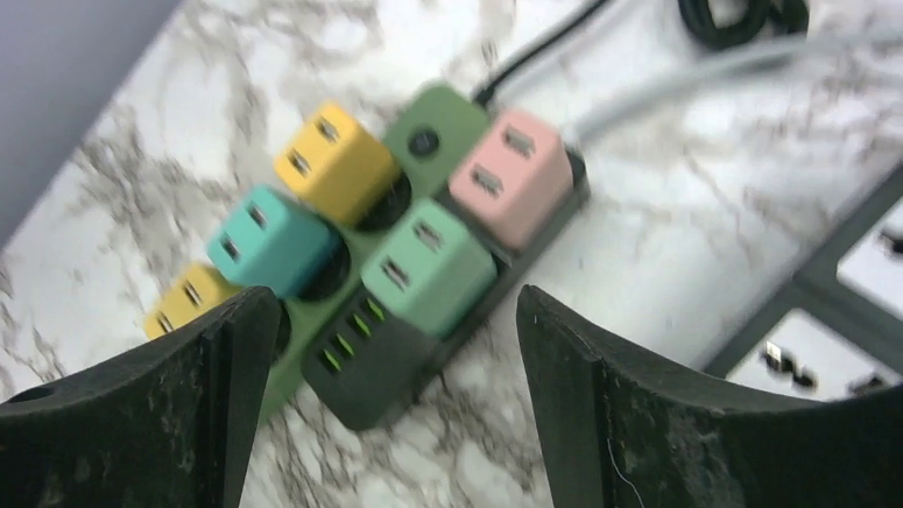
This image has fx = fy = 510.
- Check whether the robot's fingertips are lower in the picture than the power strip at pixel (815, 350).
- No.
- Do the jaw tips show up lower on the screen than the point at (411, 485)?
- No.
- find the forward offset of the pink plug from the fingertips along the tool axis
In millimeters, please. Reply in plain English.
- The remaining forward travel before the fingers are even with the pink plug is 53 millimeters.
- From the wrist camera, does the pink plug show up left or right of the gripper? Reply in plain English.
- From the hand's current position, the pink plug is to the right.
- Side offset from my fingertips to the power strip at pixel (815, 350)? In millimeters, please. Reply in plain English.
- The lateral shift required before the jaws line up with the power strip at pixel (815, 350) is 133 millimeters right.
